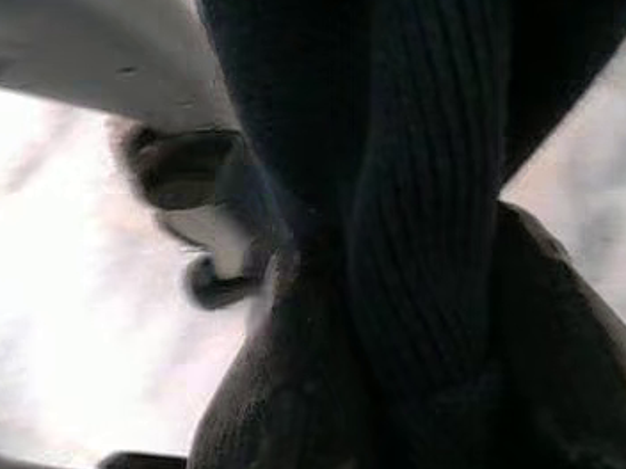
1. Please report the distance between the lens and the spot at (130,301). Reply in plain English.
The picture puts the spot at (130,301) at a depth of 790 millimetres.
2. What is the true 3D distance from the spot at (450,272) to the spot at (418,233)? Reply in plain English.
The distance of the spot at (450,272) from the spot at (418,233) is about 5 millimetres.
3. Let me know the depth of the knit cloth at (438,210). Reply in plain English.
From the lens, the knit cloth at (438,210) is about 60 millimetres away.
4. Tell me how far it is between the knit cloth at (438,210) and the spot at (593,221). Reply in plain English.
Measured point to point, the knit cloth at (438,210) and the spot at (593,221) are 745 millimetres apart.
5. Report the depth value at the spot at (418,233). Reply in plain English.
The estimated depth of the spot at (418,233) from the camera is 60 millimetres.
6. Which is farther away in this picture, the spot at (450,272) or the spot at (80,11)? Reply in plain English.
In terms of distance to the camera, between the spot at (450,272) and the spot at (80,11) the larger belongs to the spot at (80,11).
